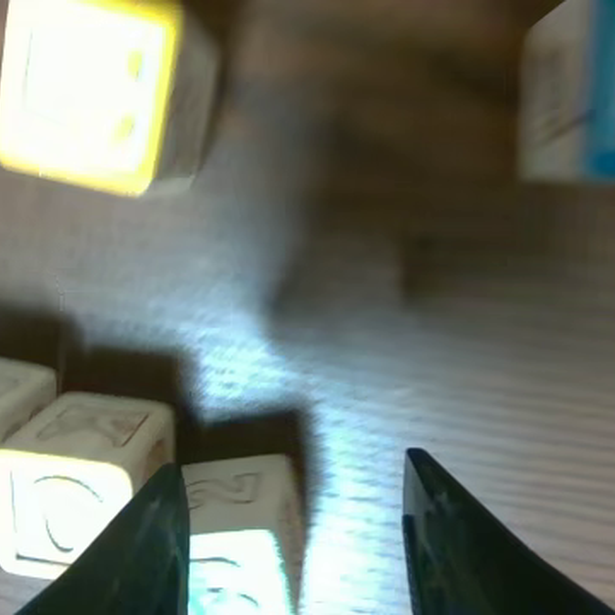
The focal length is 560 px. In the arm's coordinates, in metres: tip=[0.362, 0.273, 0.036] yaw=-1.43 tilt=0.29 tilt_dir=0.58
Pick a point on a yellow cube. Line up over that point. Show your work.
Yellow cube: at (108, 67)
Spot straight below the gripper: (301, 420)
Error right in the image ≈ -0.030 m
Error up in the image ≈ 0.074 m
Image right, in the arm's axes = (cos(yaw), sin(yaw)) = (cos(-1.43), sin(-1.43)) = (0.140, -0.990)
Image up, in the arm's axes = (-sin(yaw), cos(yaw)) = (0.990, 0.140)
Move = error right × image right + error up × image up = -0.030 × (0.140, -0.990) + 0.074 × (0.990, 0.140) = (0.069, 0.040) m
Target = tip + move = (0.362, 0.273) + (0.069, 0.040) = (0.431, 0.313) m
Length of the move = √(0.069² + 0.040²) = 0.080 m
Lined up already (within 0.02 m)? 0.080 ≥ 0.02, so no
